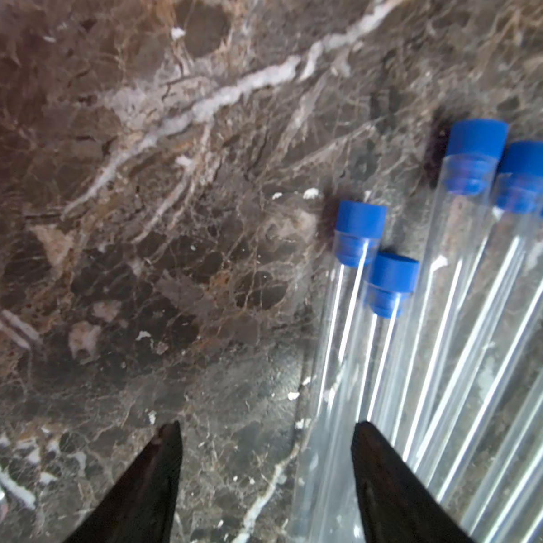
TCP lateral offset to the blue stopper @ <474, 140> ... right 7 cm
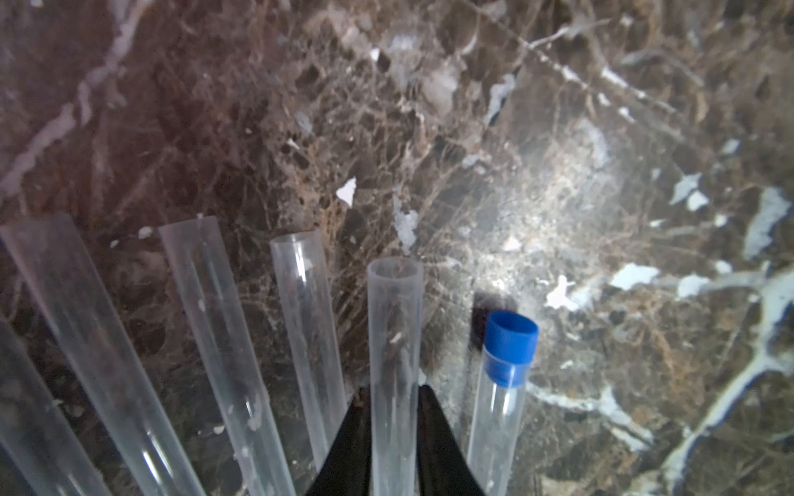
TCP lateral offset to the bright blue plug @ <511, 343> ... right 4 cm
